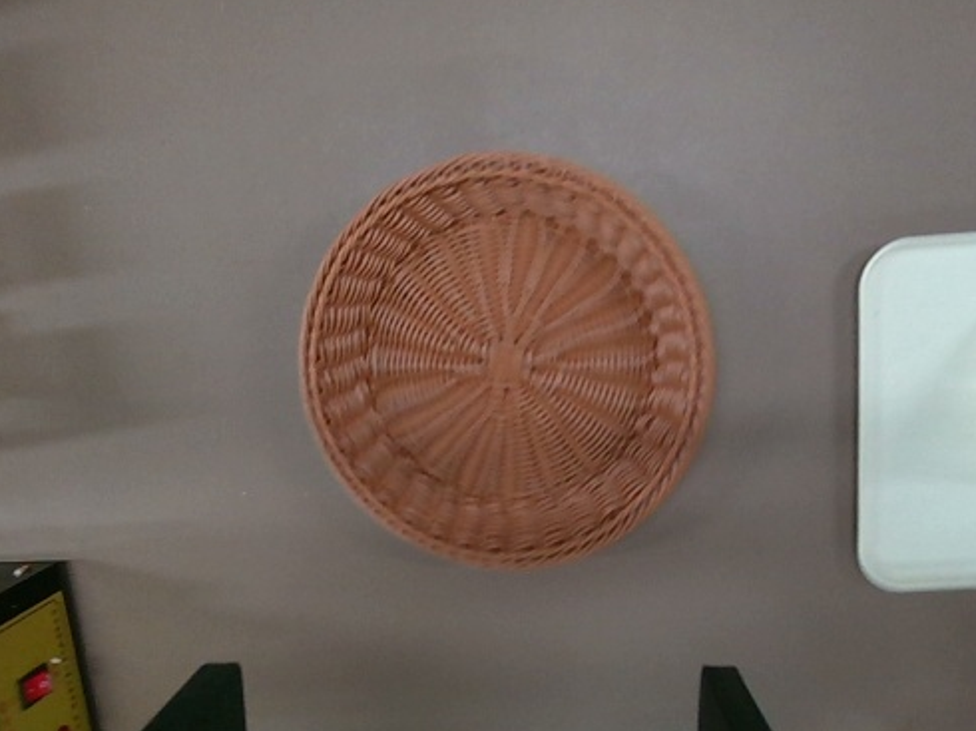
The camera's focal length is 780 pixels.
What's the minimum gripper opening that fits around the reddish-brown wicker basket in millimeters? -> 292 mm
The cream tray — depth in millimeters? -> 583 mm
